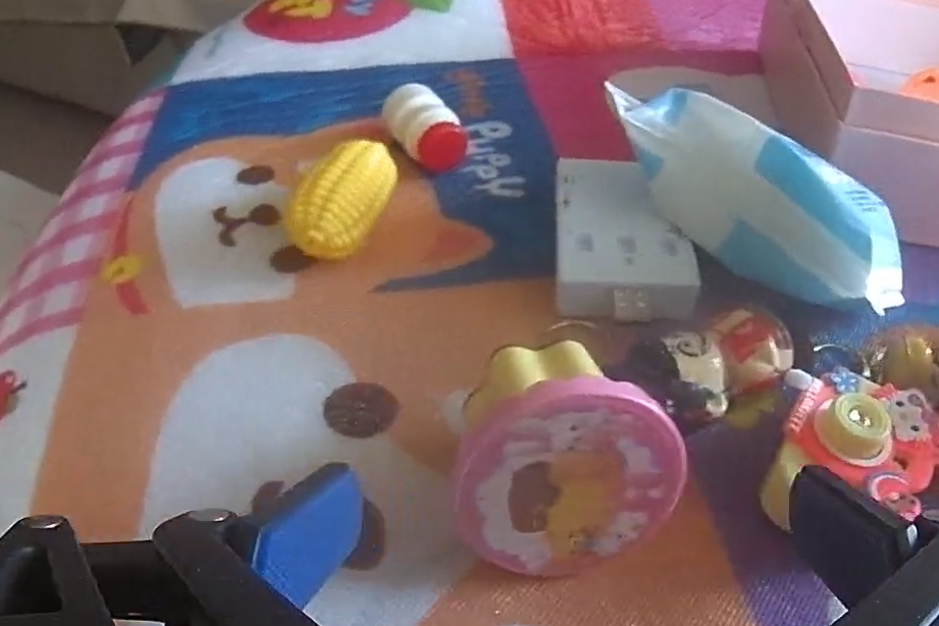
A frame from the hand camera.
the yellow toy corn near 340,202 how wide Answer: around 1.3 inches
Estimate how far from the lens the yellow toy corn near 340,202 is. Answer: around 10.6 inches
